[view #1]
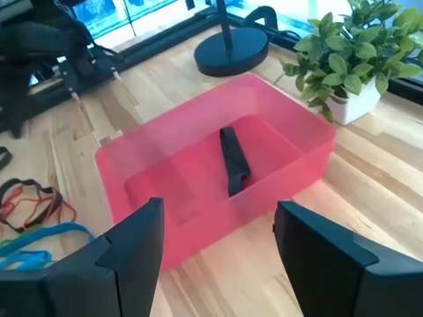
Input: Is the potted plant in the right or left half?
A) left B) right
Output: B
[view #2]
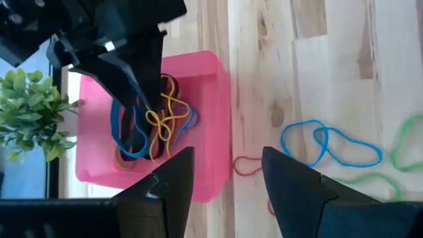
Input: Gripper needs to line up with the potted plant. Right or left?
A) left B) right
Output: A
